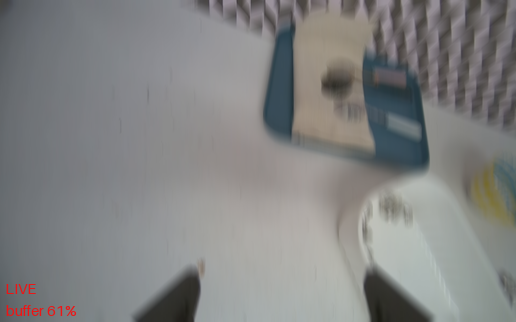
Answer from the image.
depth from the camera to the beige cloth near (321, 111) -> I'd say 11.6 inches.
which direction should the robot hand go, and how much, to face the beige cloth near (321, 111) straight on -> Approximately 3.5 inches right and 1.2 inches up.
